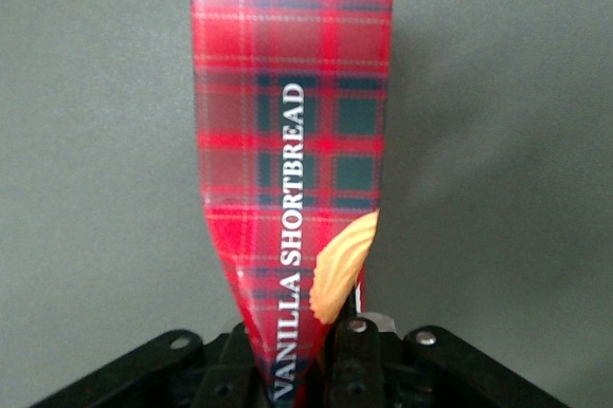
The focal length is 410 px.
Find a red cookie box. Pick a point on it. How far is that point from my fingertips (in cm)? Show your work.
Where the fingertips would meet: pixel (311, 291), depth ≈ 16.3 cm
Red cookie box: pixel (291, 145), depth ≈ 8.0 cm
Ahead = object depth − fingertip depth = 8.0 − 16.3 = -8.3 cm
Right of the fingertips ≈ 0.2 cm
Down from the fingertips ≈ -5.5 cm
Distance = √(ahead² + right² + down²) = √((-8.3)² + 0.2² + (-5.5)²) = 10.0 cm
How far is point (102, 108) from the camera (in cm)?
18.8
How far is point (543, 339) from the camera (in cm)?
20.7
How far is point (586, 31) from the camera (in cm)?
17.6
